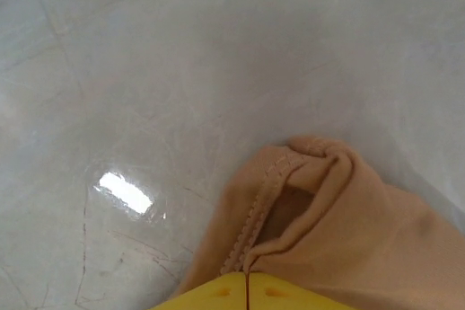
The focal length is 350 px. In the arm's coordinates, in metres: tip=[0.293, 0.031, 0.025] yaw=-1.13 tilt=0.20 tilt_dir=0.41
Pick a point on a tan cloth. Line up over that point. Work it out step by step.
Tan cloth: pixel (305, 216)
Going straight down, the gripper lands at: (247, 272)
Error right in the image ≈ 0.015 m
Error up in the image ≈ 0.020 m
Image right, in the arm's axes = (cos(yaw), sin(yaw)) = (cos(-1.13), sin(-1.13)) = (0.427, -0.904)
Image up, in the arm's axes = (-sin(yaw), cos(yaw)) = (0.904, 0.427)
Move = error right · image right + error up · image up = 0.015 · (0.427, -0.904) + 0.020 · (0.904, 0.427) = (0.024, -0.005) m
Goal = tip + move = (0.293, 0.031) + (0.024, -0.005) = (0.317, 0.026) m
Distance to move = √(0.024² + (-0.005)²) = 0.025 m
Already lined up (within 0.02 m)? 0.025 ≥ 0.02, so no
